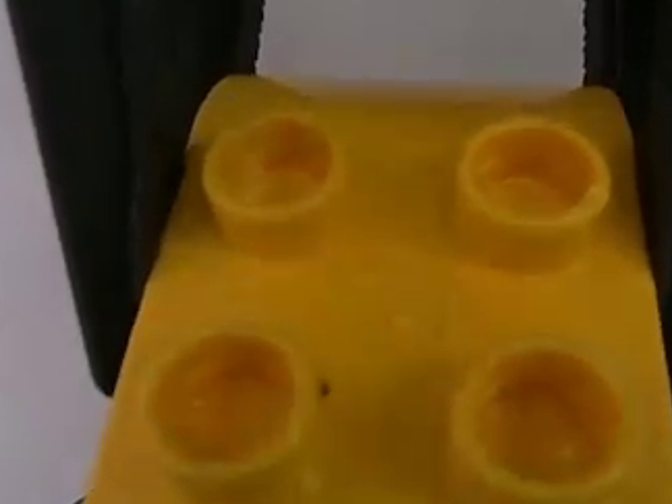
Seen from the camera, of the surface at [243, 100] and the surface at [308, 48] the further one is the surface at [308, 48].
Seen from the camera, of the surface at [492, 225] and the surface at [52, 486] the further one is the surface at [52, 486].
The surface at [13, 13] lies at roughly 5 cm from the camera.
The depth of the surface at [565, 476] is 5 cm.
The segment joining the surface at [243, 100] and the surface at [565, 476] has a length of 4 cm.
